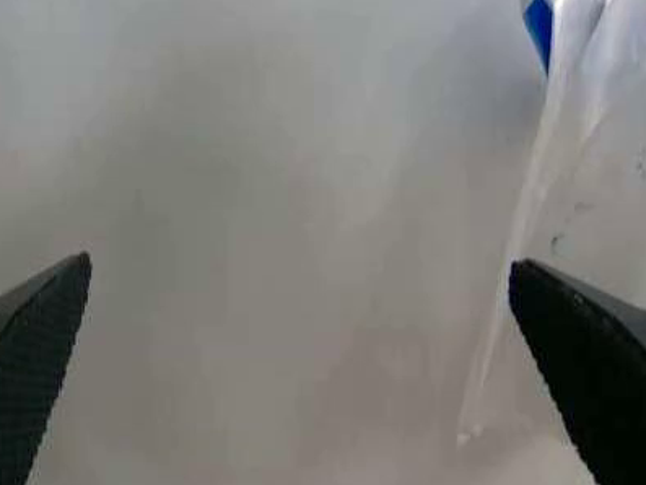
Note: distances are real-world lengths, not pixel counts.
> Let me check the distance from point 506,67 to point 277,365.
distance from point 506,67 to point 277,365 is roughly 29.2 centimeters
> please estimate depth for point 192,205
The camera's distance to point 192,205 comes out to 47.5 centimeters.
> Camera-to-point 223,10 range?
The camera sees point 223,10 at a depth of 44.6 centimeters.
